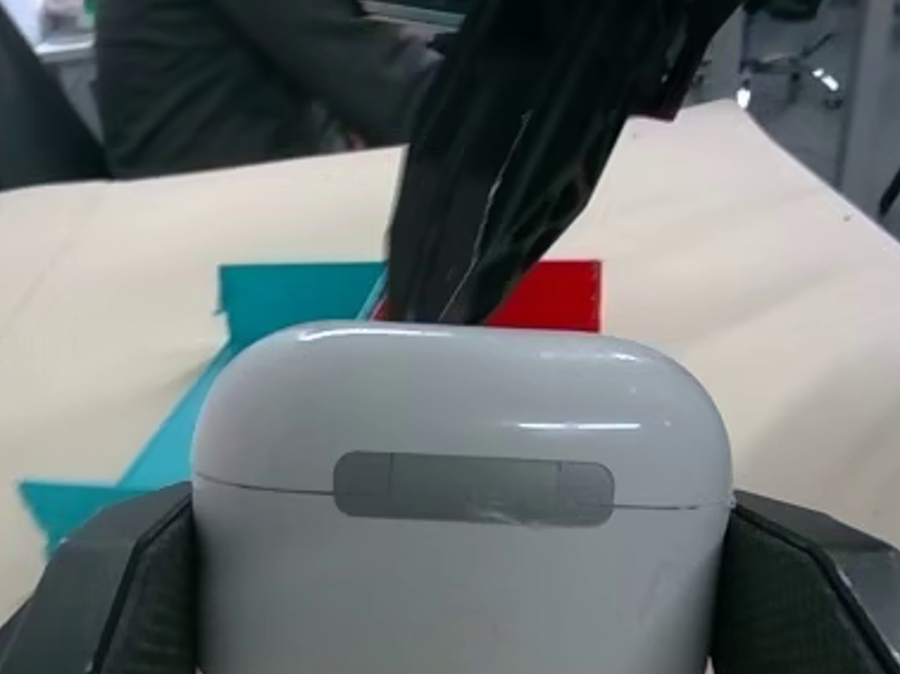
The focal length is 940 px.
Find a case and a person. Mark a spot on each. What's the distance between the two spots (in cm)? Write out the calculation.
Case: at (460, 537), depth ≈ 8.5 cm
Person: at (248, 22), depth ≈ 90.1 cm
Difference across the image ≈ 44.9 cm
Depth difference = 90.1 − 8.5 = 81.6 cm
Straight-line distance = √(difference across the image² + depth difference²) = √(44.9² + 81.6²) = 93.1 cm
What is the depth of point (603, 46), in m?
0.155
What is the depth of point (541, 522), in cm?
8.5
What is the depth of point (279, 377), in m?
0.087
